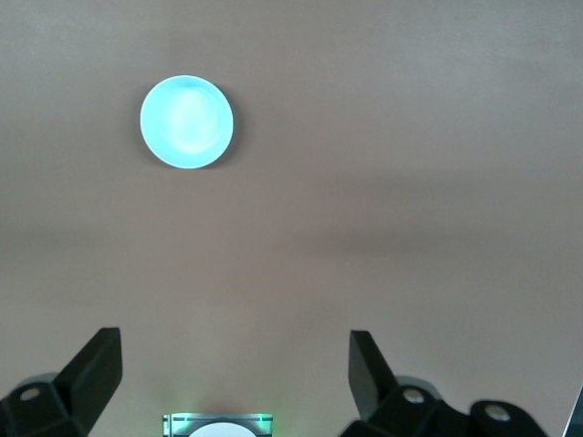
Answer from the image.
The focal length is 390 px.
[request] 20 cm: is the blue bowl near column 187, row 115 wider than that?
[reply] no
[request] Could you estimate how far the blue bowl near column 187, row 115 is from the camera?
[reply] 542 mm
